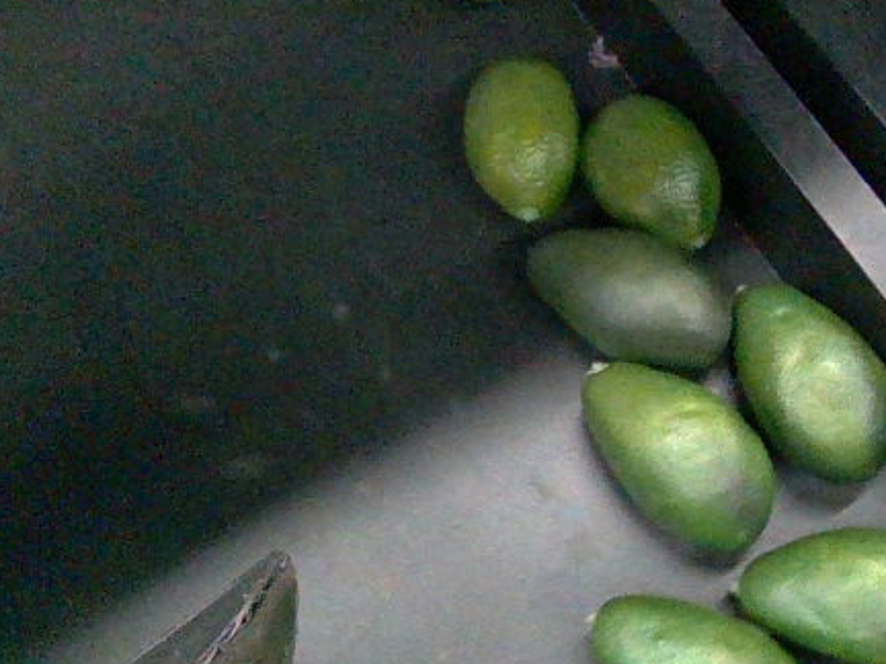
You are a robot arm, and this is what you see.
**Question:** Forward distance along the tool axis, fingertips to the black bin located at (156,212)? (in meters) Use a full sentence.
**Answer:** Moving straight along its axis, the tool tip reaches the level of the black bin located at (156,212) after 0.333 meters.

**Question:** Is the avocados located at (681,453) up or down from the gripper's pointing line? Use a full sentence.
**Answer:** To aim directly at the avocados located at (681,453), the end effector must shift, in its own frame, down.

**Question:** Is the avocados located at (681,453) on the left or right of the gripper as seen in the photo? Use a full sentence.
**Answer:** With the gripper as reference, the avocados located at (681,453) sits to the right.

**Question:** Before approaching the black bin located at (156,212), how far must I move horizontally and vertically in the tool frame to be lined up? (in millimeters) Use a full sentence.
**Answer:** To center the black bin located at (156,212) on the tool axis, the gripper moves 218 millimeters left and 53 millimeters down.

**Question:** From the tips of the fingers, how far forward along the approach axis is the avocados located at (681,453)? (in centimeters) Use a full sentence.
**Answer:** Only counting the approach direction, the avocados located at (681,453) is forward of the fingertip plane by 19.7 centimeters.

